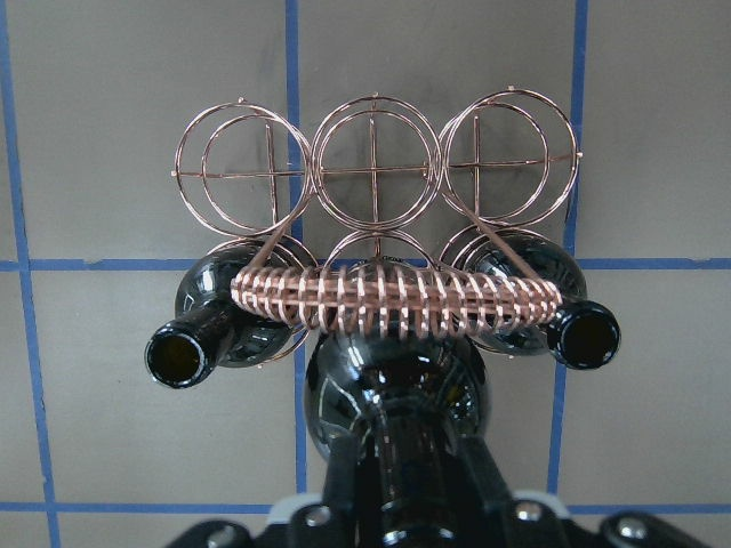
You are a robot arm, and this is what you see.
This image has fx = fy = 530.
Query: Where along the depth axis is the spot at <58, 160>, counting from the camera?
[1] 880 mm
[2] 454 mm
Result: [2]
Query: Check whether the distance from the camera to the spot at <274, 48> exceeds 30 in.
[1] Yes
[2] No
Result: [2]
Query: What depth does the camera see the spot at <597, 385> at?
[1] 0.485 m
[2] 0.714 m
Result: [1]
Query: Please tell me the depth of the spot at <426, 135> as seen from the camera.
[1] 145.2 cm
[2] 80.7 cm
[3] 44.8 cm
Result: [3]
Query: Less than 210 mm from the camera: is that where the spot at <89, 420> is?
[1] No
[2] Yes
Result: [1]
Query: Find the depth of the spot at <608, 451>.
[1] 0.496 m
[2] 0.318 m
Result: [1]
